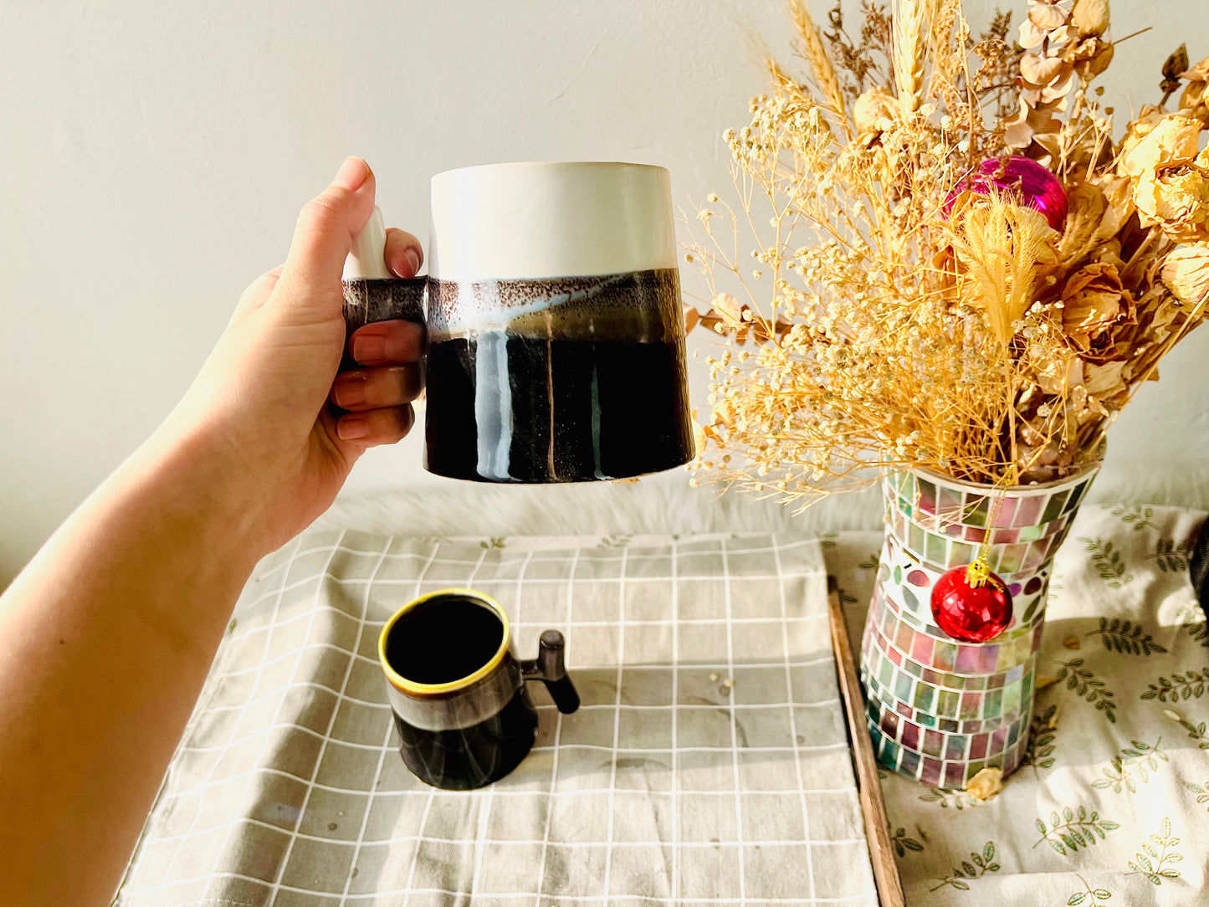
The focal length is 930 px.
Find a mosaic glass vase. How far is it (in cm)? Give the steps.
Location: (943, 671)
Edges: (926, 782), (986, 485)
Size in the image = √((986 − 926)² + (782 − 485)²) = 303 px
Actual size ≈ 19.4 cm
Distance = focal length × actual size ÷ size in the image = 930 × 19.4 ÷ 303 = 59.5 cm
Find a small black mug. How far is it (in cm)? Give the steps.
Location: (466, 689)
Edges: (437, 591), (494, 780)
Size in the image = √((494 − 437)² + (780 − 591)²) = 197 px
Actual size ≈ 13.1 cm
Distance = focal length × actual size ÷ size in the image = 930 × 13.1 ÷ 197 = 61.8 cm
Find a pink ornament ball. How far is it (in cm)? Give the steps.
Location: (1016, 187)
Edges: (965, 176), (1065, 196)
Size in the image = √((1065 − 965)² + (196 − 176)²) = 102 px
Actual size ≈ 4.8 cm
Distance = focal length × actual size ÷ size in the image = 930 × 4.8 ÷ 102 = 43.8 cm
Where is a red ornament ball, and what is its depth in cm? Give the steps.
Location: (971, 606)
Edges: (932, 594), (1011, 618)
Size in the image = √((1011 − 932)² + (618 − 594)²) = 83 px
Actual size ≈ 4.8 cm
Distance = focal length × actual size ÷ size in the image = 930 × 4.8 ÷ 83 = 53.8 cm
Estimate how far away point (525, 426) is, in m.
0.431
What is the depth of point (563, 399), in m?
0.429
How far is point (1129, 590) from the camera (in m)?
0.729
